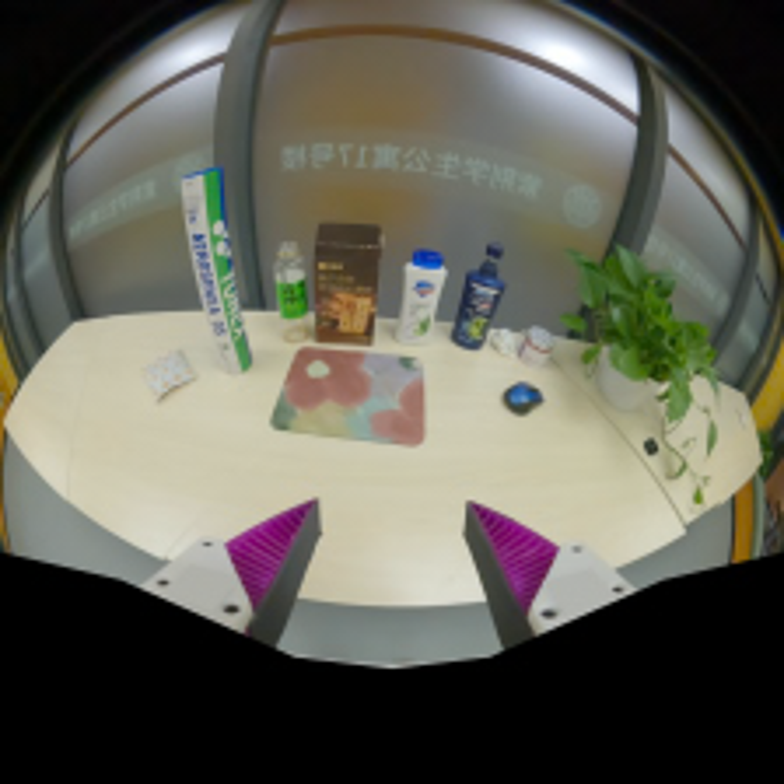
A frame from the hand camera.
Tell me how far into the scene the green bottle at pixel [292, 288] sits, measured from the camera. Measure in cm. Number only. 52.6
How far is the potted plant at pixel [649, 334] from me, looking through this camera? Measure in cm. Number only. 44.8
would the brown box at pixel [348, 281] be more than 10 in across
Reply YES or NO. NO
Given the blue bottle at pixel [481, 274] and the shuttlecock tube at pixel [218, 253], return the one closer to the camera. shuttlecock tube
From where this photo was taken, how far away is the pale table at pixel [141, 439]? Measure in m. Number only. 0.412
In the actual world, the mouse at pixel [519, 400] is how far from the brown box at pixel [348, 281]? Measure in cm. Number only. 37.9
